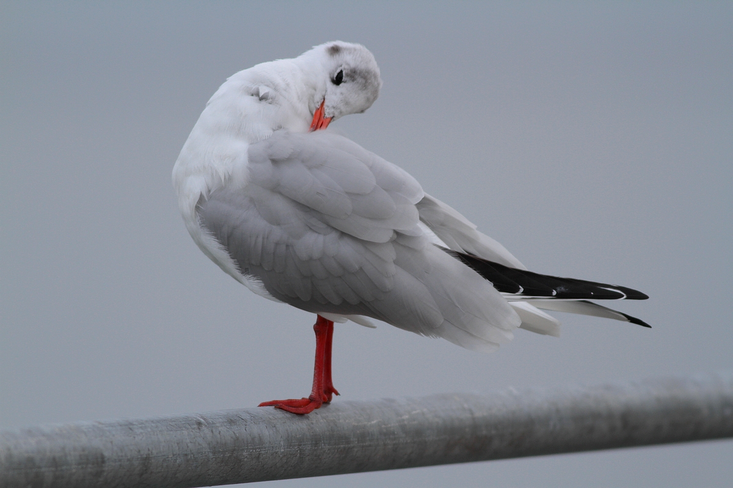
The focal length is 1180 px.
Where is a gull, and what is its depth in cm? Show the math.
Location: (349, 220)
Opposite edges: (198, 121), (642, 322)
Span in pixels = √((642 − 198)² + (322 − 121)²) = 487 px
Actual span ≈ 30.5 cm
Depth = focal length × actual span / span in pixels = 1180 × 30.5 / 487 = 73.9 cm
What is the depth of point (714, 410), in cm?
79.5
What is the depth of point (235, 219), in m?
0.732
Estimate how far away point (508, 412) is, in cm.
71.8
